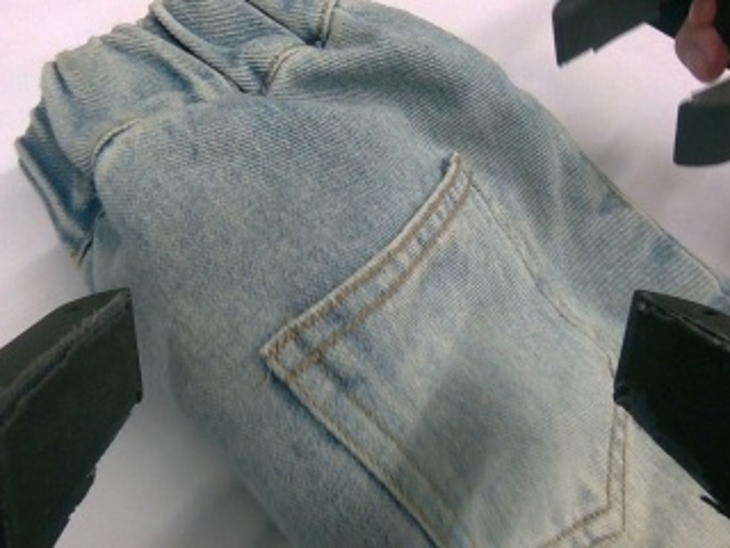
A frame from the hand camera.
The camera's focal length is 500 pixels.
I want the one farther from the camera, the spot at (372, 55) or the spot at (639, 110).

spot at (639, 110)

I want the one farther from the camera, the spot at (569, 202) or the spot at (78, 37).

spot at (78, 37)

Find the depth of the spot at (247, 106). (in mm) Number only.

125

Report the depth value at the spot at (149, 492). (in mm) Number only.

136

Has the spot at (521, 400) got more than 70 mm of space between it and the camera?

Yes

Based on this photo, what's the distance between the spot at (372, 55) and the spot at (569, 202), in mm? Number only.

89

